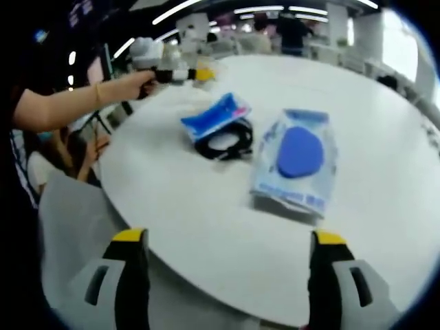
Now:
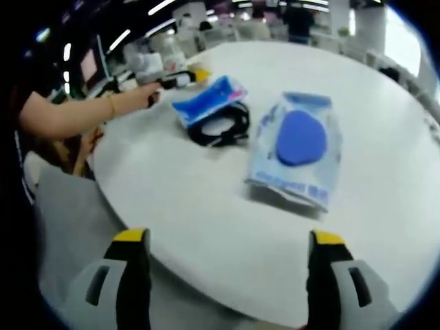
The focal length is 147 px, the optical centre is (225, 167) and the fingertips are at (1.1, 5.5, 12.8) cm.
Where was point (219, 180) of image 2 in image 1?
[225, 191]
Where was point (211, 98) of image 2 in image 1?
[217, 114]
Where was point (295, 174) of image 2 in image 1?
[295, 185]
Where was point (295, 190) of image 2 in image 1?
[294, 199]
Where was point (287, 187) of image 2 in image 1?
[287, 197]
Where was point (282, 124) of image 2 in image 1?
[283, 140]
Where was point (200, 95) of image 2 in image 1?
[207, 111]
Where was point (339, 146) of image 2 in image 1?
[335, 158]
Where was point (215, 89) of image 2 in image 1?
[221, 105]
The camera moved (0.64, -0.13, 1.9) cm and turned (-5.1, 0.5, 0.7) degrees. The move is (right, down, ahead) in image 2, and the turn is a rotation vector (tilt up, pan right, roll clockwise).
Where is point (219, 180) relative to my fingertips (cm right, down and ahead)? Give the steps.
Match in image 1: (225, 191)
Lens distortion: small
With the camera's turn undone = (225, 191) rotated by (5.1, -0.5, -0.7) degrees = (224, 178)
Parallax in x = 224 - 219 = 5 px, too small to triangulate
Depth by eye: about 19.3 cm
Right of the camera = (x - centre x) * depth / focal length = (219 - 225) * 19.3 / 147 = -0.8 cm
Down from the camera = (y - centre y) * depth / focal length = (180 - 167) * 19.3 / 147 = 1.7 cm
From the fingertips = (right, down, depth) - fingertips = (-0.8, 1.7, 19.3) - (1.1, 5.5, 12.8) = (-1.9, -3.8, 6.5) cm
Between the fingers? no
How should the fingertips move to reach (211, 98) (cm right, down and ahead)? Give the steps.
Match in image 1: (217, 114)
Lens distortion: small
With the camera's turn undone = (217, 114) rotated by (5.1, -0.5, -0.7) degrees = (215, 99)
Parallax in x = 215 - 211 = 4 px, too small to triangulate
Depth by eye: about 26.1 cm
Right of the camera: about -2.8 cm
Down from the camera: about -13.4 cm
From the fingertips = (right, down, depth) - fingertips = (-2.8, -13.4, 26.1) - (1.1, 5.5, 12.8) = (-3.9, -18.9, 13.3) cm
Between the fingers? no
